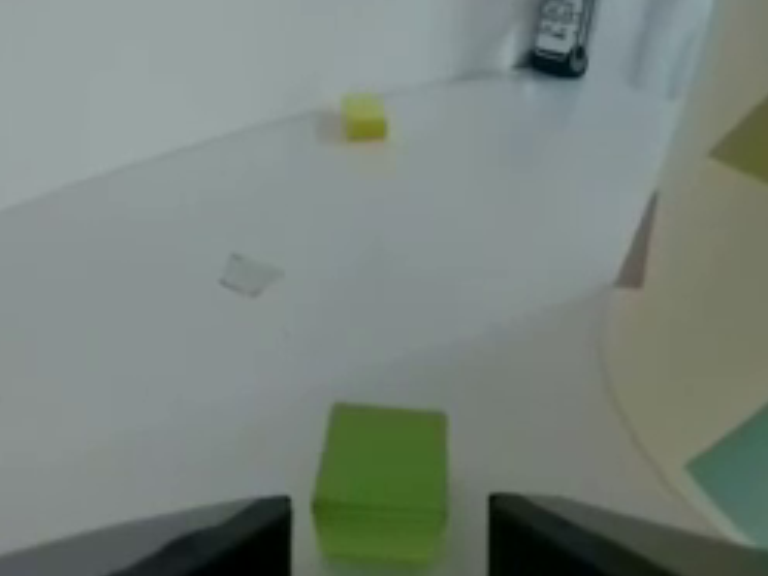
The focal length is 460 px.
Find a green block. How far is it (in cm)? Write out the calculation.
Position in the image: (379, 481)
Endpoints: (314, 480), (447, 491)
Apparent size = √((447 - 314)² + (491 - 480)²) = 133 px
Real size ≈ 3.3 cm
Distance = focal length × real size / apparent size = 460 × 3.3 / 133 = 11.4 cm
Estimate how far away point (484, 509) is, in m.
0.134
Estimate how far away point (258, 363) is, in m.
0.172
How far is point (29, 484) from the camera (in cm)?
12.2
